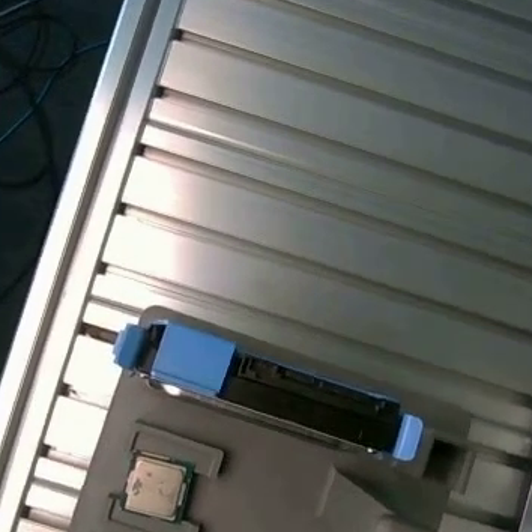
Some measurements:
Judging by the image, how wide do you think the processor chip is? Tell me briefly. Somewhere near 35 millimetres.
What's the range from the camera to the processor chip? Tell me briefly. That's 352 millimetres.
